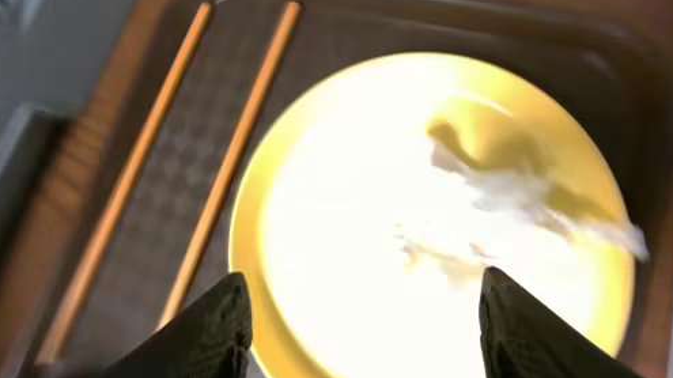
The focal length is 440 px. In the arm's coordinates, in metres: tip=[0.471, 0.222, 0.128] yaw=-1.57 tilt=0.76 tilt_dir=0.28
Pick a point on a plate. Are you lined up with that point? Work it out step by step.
Plate: at (365, 332)
Spot straight below the gripper: (425, 295)
Gap right in the picture ≈ -0.030 m
Gap up in the picture ≈ -0.018 m
Picture right, in the arm's axes = (cos(yaw), sin(yaw)) = (cos(-1.57), sin(-1.57)) = (0.001, -1.000)
Picture up, in the arm's axes = (-sin(yaw), cos(yaw)) = (1.000, 0.001)
Move = gap right × picture right + gap up × picture up = -0.030 × (0.001, -1.000) + (-0.018) × (1.000, 0.001) = (-0.018, 0.030) m
Goal = tip + move = (0.471, 0.222) + (-0.018, 0.030) = (0.453, 0.252) m
Distance to move = √((-0.018)² + 0.030²) = 0.035 m
Lined up (within 0.02 m)? 0.035 ≥ 0.02, so no
